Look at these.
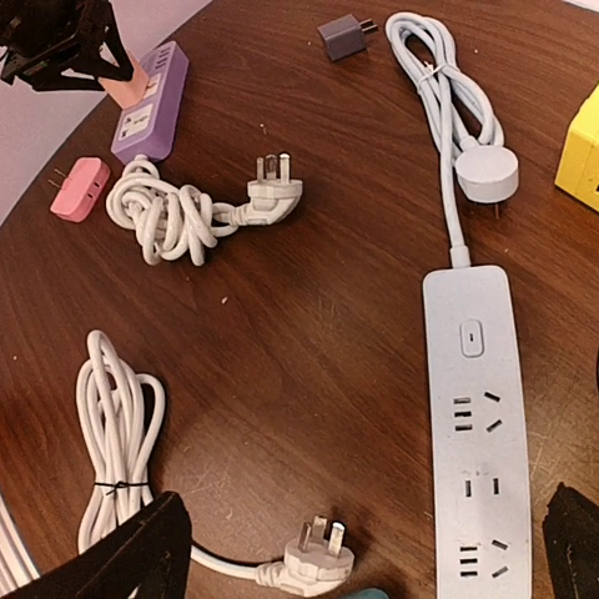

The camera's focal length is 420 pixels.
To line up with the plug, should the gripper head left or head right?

Left.

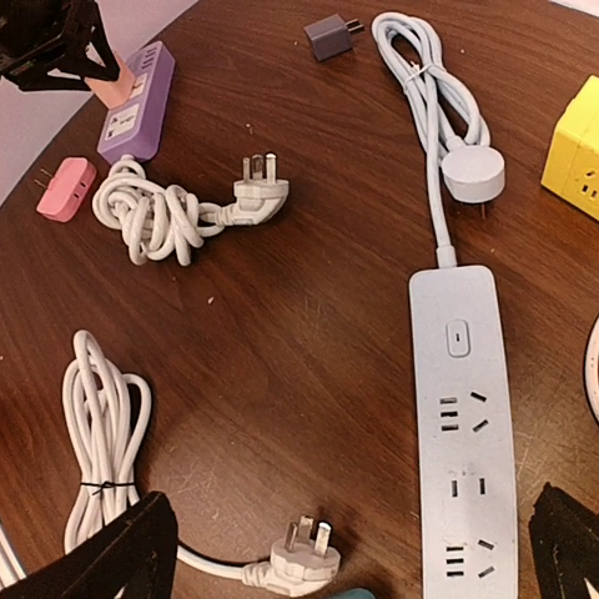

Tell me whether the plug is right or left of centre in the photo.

Left.

